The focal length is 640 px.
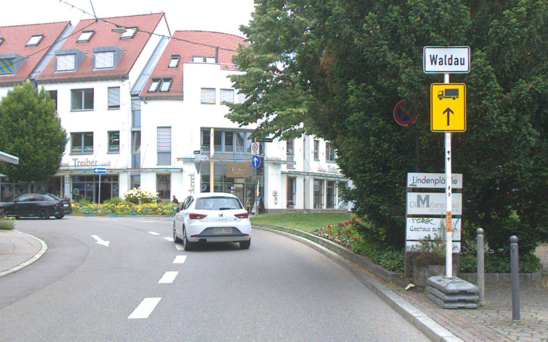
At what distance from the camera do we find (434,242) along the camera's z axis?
9.37 m

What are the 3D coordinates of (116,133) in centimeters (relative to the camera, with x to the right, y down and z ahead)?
(-1211, -276, 4939)

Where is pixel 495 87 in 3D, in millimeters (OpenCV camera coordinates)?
(3511, -1270, 10312)

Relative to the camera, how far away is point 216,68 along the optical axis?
48.5 metres

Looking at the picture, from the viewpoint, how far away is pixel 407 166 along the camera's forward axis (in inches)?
414

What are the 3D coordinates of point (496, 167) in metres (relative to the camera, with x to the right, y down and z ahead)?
(3.22, -0.05, 9.39)

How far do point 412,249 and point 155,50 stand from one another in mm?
46826

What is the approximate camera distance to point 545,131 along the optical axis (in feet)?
32.9

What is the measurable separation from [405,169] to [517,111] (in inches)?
88.2

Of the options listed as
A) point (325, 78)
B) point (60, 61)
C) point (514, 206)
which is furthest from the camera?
point (60, 61)

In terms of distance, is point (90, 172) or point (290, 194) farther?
point (290, 194)

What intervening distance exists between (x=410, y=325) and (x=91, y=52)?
49.6m

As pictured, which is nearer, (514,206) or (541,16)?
(541,16)

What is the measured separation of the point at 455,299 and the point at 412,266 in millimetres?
1430

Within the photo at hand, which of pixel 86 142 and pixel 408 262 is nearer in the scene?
pixel 408 262

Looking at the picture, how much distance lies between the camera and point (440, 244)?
362 inches

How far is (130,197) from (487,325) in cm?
3580

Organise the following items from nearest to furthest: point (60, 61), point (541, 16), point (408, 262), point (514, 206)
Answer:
point (541, 16), point (408, 262), point (514, 206), point (60, 61)

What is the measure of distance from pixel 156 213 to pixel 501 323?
108 feet

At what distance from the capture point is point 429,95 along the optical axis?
8.73 meters

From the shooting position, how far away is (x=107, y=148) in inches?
1942

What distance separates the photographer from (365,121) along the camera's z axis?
33.7 feet

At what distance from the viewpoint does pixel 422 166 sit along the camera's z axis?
10.5 m
